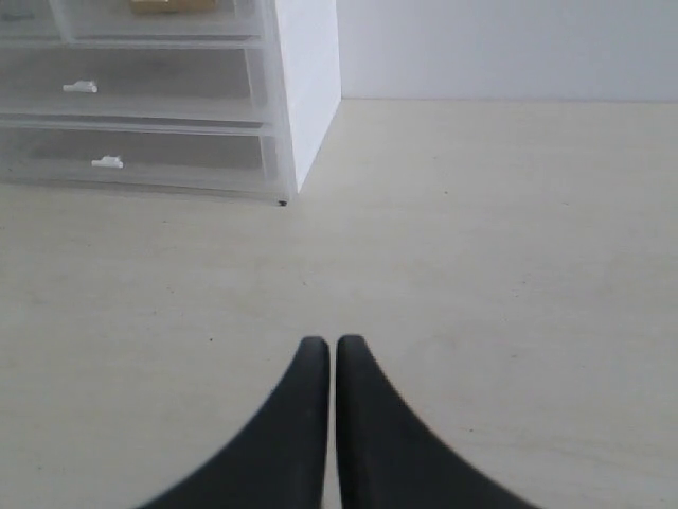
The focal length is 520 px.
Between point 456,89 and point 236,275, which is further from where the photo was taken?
point 456,89

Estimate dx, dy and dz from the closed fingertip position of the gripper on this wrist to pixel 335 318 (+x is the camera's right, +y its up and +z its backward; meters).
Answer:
(-0.001, -0.029, -0.243)

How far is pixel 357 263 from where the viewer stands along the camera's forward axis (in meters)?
0.410

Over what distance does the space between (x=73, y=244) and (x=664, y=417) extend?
44.7 cm

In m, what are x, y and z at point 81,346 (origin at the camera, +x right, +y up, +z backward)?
(-0.174, -0.078, -0.357)

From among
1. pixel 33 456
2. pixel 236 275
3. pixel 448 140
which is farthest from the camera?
pixel 448 140

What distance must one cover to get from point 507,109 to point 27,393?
552 millimetres

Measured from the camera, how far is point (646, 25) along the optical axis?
1.865 feet

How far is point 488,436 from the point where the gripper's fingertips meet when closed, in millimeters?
201

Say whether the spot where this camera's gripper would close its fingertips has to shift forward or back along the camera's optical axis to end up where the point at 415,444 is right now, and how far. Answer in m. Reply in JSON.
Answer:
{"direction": "back", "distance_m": 0.046}

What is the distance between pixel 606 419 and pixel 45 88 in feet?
1.650

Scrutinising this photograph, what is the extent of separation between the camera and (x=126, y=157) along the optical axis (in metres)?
0.500

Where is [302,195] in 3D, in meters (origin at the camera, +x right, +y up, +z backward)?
(-0.033, 0.034, -0.497)

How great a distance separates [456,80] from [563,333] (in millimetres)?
390

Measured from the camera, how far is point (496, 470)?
10.63 inches

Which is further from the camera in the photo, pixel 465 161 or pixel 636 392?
pixel 465 161

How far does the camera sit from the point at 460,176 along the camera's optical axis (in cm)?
50.7

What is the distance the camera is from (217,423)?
0.302m

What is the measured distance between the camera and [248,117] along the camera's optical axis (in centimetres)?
45.4

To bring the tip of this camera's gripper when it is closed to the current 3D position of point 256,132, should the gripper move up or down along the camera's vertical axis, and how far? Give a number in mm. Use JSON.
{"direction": "up", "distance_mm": 119}

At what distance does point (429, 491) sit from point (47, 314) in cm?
39.2

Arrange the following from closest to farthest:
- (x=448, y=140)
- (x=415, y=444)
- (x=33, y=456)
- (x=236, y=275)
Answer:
(x=415, y=444), (x=33, y=456), (x=236, y=275), (x=448, y=140)

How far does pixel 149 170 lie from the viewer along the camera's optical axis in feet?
1.657

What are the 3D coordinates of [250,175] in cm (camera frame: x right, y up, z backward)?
(-8.1, 5.3, -48.9)

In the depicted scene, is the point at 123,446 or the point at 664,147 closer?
the point at 123,446

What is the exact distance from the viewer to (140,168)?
50.5 centimetres

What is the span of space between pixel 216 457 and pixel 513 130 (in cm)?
56.8
